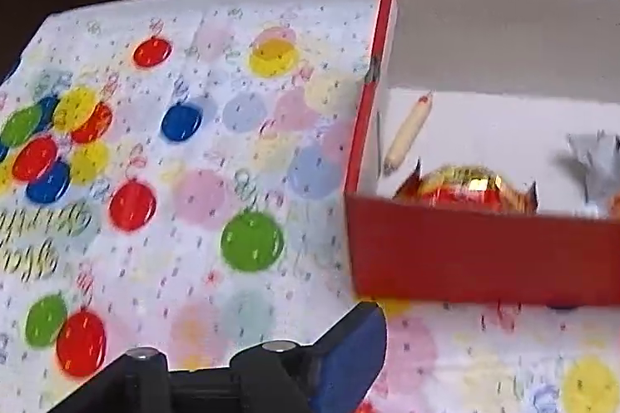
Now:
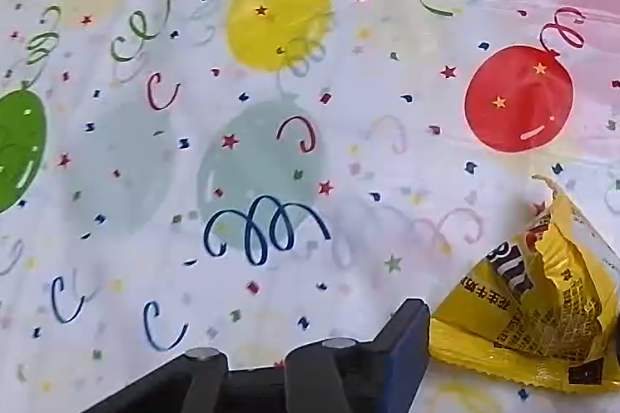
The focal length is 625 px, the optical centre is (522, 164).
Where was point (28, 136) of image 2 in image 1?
out of view
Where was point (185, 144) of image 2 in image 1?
out of view
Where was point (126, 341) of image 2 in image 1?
out of view
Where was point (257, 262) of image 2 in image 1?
out of view
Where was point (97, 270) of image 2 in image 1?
out of view
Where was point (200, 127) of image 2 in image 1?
out of view
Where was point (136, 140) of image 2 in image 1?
out of view
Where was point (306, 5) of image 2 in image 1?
hidden
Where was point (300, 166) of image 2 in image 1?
out of view
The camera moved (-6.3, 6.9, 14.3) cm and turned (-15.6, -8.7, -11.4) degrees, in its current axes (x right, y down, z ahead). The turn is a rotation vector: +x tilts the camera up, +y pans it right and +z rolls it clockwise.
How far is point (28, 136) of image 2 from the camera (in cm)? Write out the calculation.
In image 1: out of view, so can't triangulate
Estimated depth ≈ 18.3 cm
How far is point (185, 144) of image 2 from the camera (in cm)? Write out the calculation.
In image 1: out of view, so can't triangulate
Estimated depth ≈ 19.3 cm
